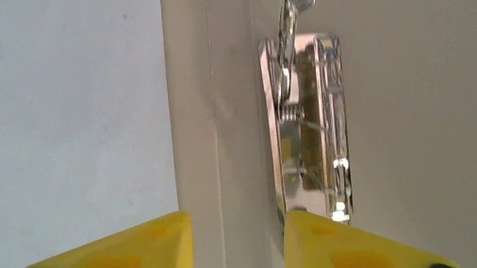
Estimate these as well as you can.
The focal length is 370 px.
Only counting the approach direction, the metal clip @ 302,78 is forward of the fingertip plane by 8.7 cm.
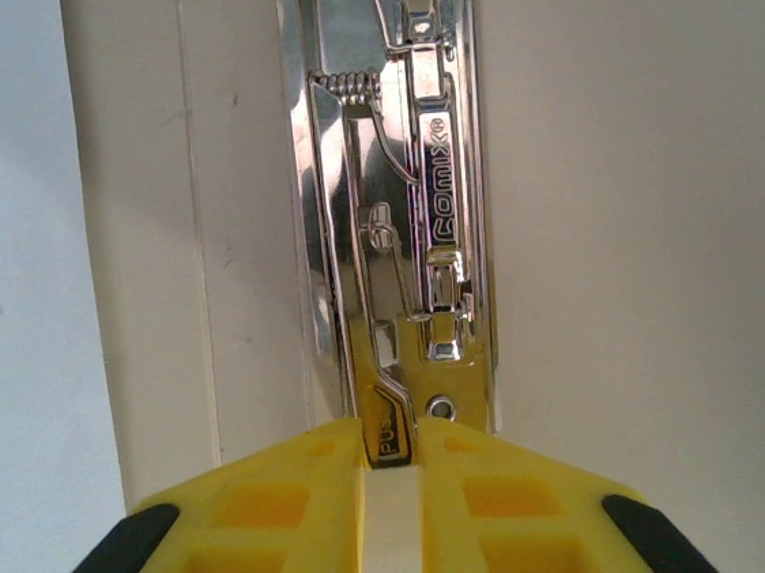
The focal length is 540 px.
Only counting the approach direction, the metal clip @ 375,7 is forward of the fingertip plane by 4.0 cm.
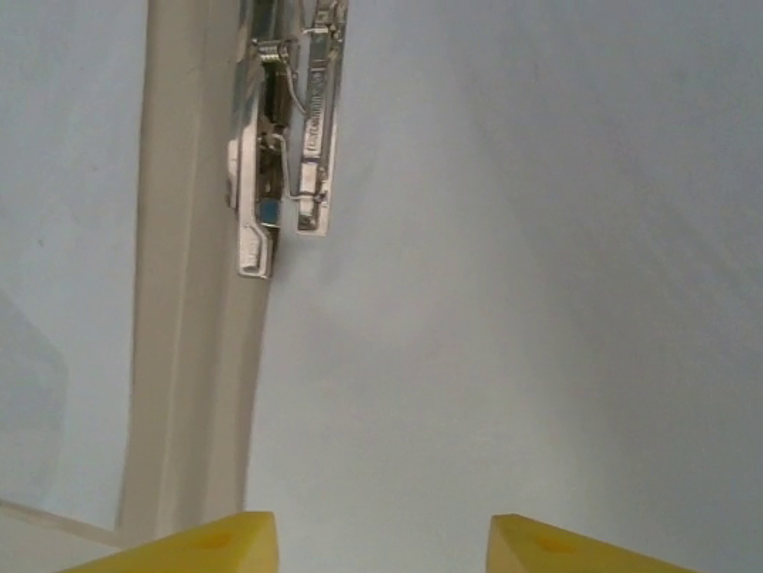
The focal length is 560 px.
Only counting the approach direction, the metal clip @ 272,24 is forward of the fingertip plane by 12.7 cm.
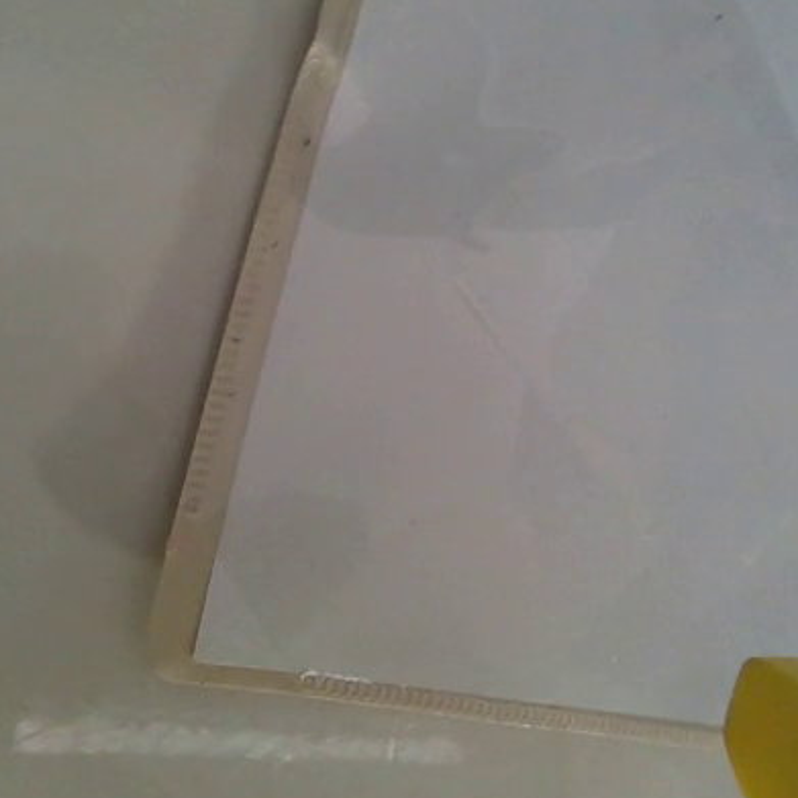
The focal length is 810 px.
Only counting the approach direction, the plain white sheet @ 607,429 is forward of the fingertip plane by 6.2 cm.
